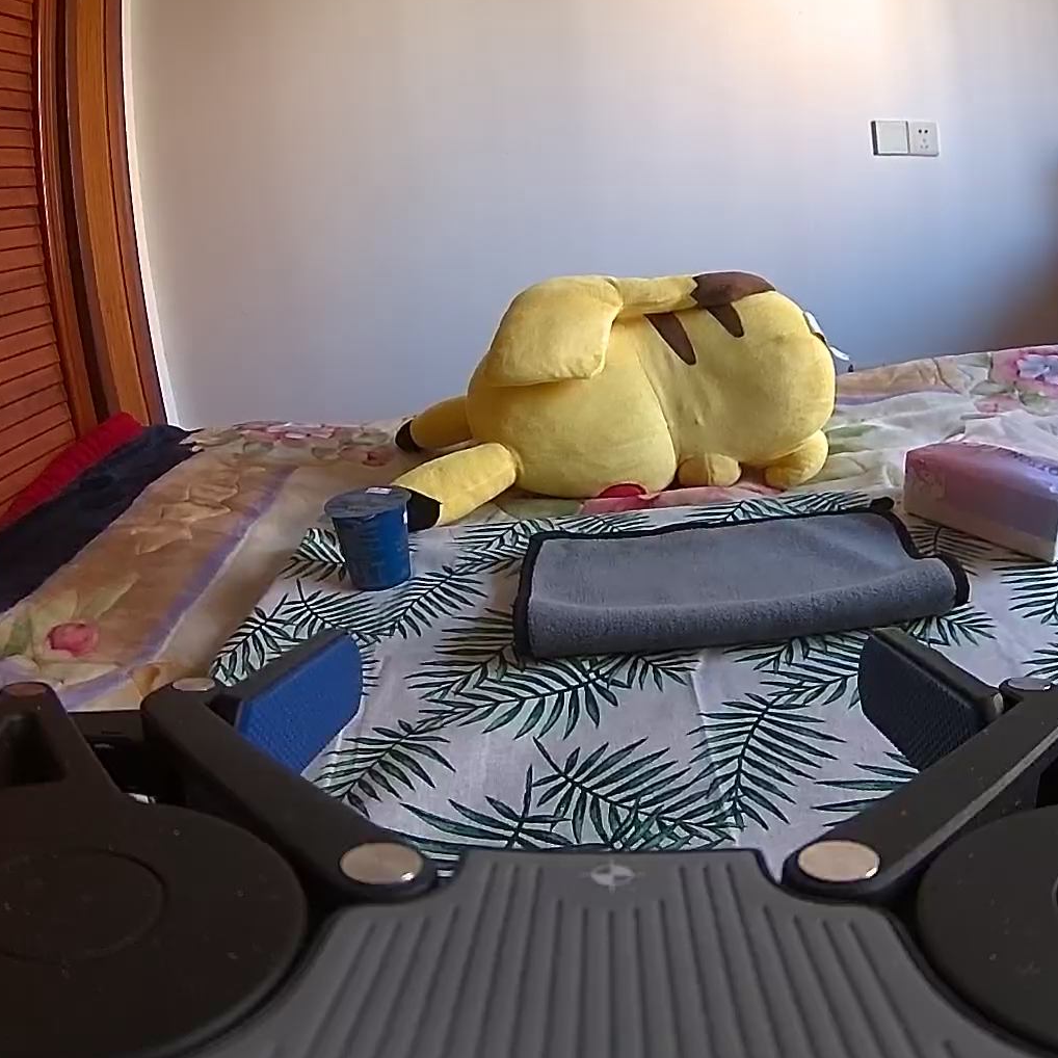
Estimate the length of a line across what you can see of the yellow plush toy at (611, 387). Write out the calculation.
Actual span ≈ 21.5 cm
Edge pixels: (599, 277), (622, 483)
Span in pixels = √((622 - 599)² + (483 - 277)²) = 207 px
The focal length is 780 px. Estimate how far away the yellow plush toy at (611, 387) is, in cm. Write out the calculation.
Distance from the camera = focal length × actual span / span in pixels = 780 × 21.5 / 207 = 81.0 cm
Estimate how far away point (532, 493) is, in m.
0.78
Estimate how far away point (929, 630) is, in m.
0.46
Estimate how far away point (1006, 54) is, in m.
1.60
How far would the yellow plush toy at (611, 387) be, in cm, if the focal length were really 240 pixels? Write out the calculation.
Distance from the camera = focal length × actual span / span in pixels = 240 × 21.5 / 207 = 24.9 cm
